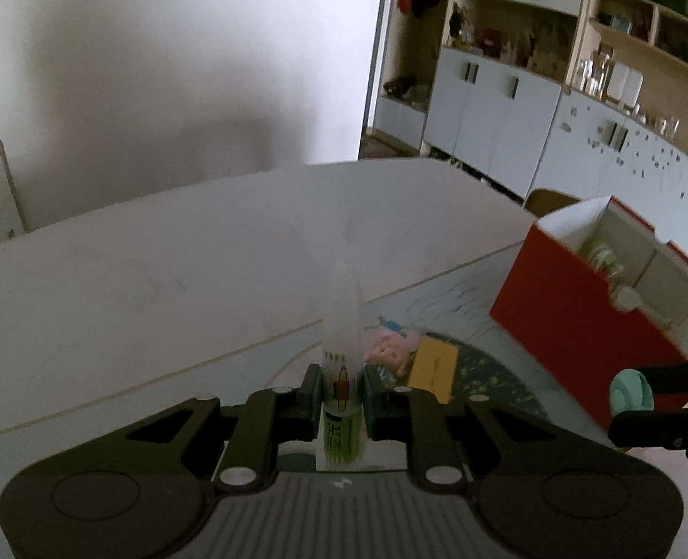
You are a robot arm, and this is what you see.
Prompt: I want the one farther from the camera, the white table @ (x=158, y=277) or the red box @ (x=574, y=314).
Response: the white table

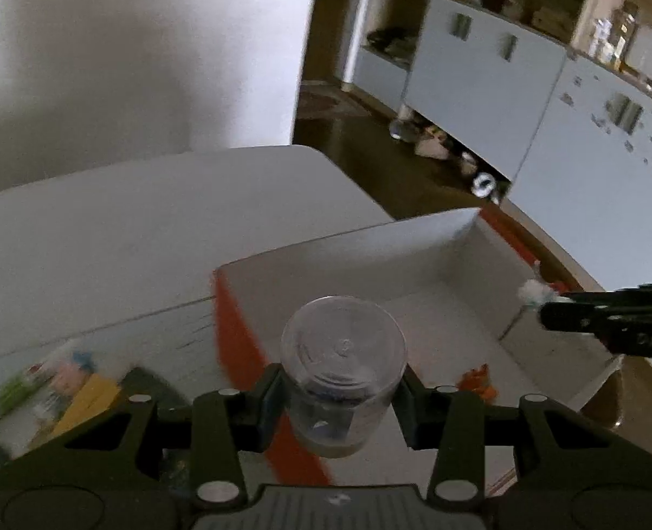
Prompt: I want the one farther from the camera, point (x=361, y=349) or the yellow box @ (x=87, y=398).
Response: the yellow box @ (x=87, y=398)

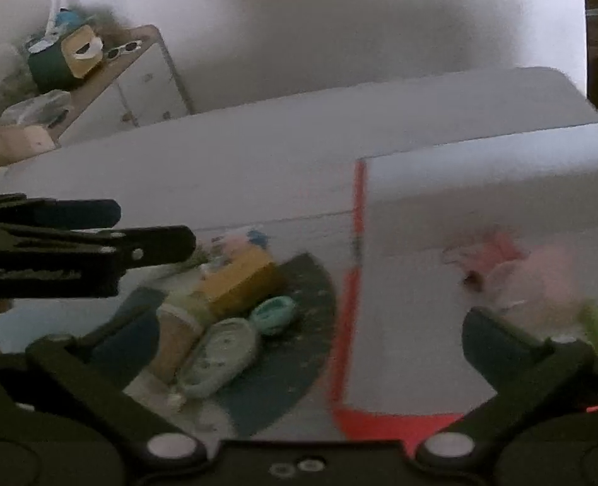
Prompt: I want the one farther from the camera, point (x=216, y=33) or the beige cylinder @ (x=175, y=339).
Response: point (x=216, y=33)

